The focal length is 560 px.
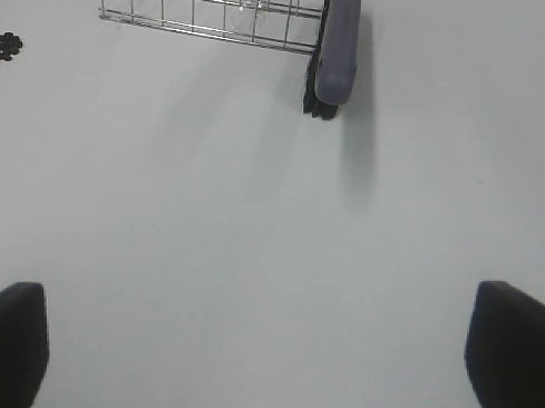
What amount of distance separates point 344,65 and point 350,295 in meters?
0.17

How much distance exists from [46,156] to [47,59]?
0.489ft

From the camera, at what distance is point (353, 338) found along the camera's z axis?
0.40 meters

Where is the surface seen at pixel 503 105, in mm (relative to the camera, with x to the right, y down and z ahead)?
(247, -106, 604)

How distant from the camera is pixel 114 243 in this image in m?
0.44

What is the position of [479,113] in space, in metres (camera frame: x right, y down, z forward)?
(0.218, -0.096, 0.591)

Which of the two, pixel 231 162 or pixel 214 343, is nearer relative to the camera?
pixel 214 343

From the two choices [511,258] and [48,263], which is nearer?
[48,263]

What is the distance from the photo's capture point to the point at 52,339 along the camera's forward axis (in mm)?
380

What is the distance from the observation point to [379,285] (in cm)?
43.5

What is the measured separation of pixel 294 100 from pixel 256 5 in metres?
0.16

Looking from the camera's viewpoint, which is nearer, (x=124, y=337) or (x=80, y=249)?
(x=124, y=337)

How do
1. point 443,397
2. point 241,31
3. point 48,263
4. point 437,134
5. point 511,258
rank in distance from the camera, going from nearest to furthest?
point 443,397 < point 48,263 < point 511,258 < point 437,134 < point 241,31

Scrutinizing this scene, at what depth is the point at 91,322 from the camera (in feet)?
1.28

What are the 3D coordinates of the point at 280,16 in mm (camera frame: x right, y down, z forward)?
(10, -235, 688)

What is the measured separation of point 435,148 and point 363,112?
81 mm

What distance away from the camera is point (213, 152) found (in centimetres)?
51.5

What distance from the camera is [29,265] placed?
415 mm

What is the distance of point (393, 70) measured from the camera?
24.85 inches

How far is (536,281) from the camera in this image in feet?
1.49

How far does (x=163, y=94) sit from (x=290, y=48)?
0.17 metres

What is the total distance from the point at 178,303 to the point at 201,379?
0.06 m

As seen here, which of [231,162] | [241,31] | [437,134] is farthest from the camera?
[241,31]
